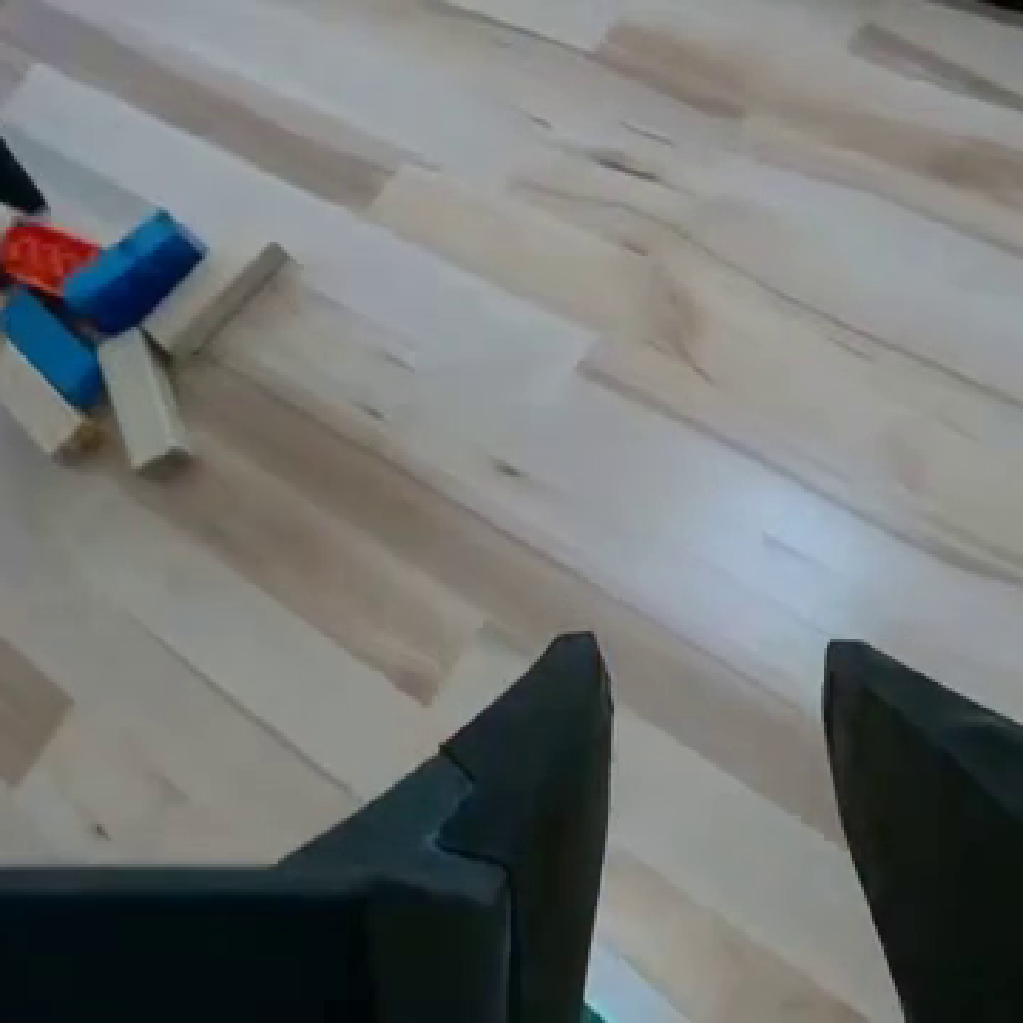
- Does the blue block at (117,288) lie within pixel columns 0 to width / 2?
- yes
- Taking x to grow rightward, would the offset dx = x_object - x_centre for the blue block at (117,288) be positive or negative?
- negative
